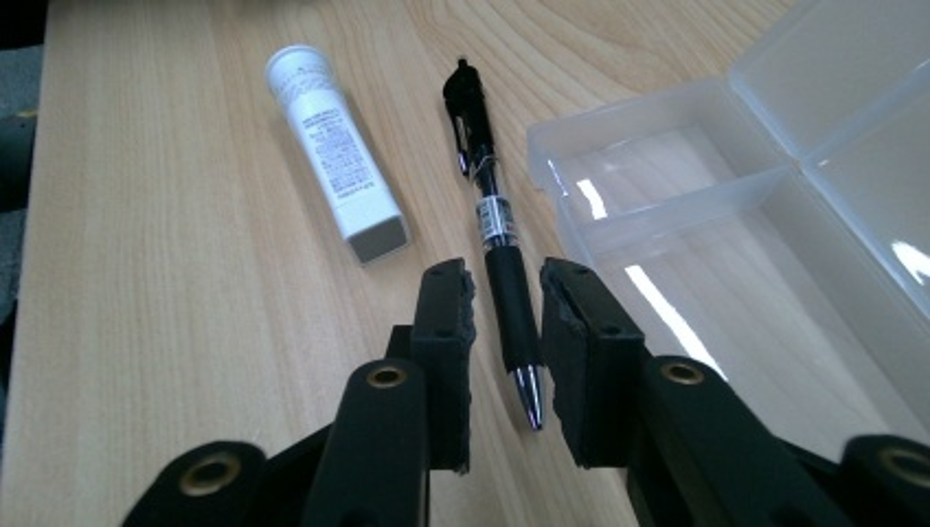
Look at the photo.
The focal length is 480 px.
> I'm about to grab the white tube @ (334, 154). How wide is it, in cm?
1.8 cm
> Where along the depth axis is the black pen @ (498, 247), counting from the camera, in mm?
141 mm
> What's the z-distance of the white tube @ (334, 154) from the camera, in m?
0.157 m
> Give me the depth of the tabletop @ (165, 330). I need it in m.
0.155 m
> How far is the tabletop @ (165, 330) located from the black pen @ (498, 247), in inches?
4.4 in
